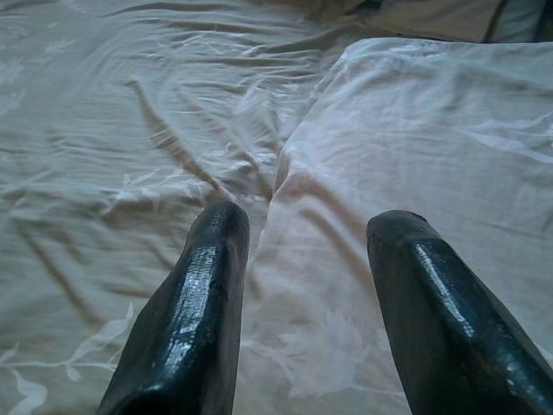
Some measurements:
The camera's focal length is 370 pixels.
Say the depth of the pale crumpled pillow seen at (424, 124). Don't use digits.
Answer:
three hundred sixty-eight millimetres
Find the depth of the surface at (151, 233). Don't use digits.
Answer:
four hundred eight millimetres
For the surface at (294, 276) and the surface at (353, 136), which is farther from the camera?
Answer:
the surface at (353, 136)
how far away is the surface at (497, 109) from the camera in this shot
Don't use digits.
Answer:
three hundred seventy-one millimetres
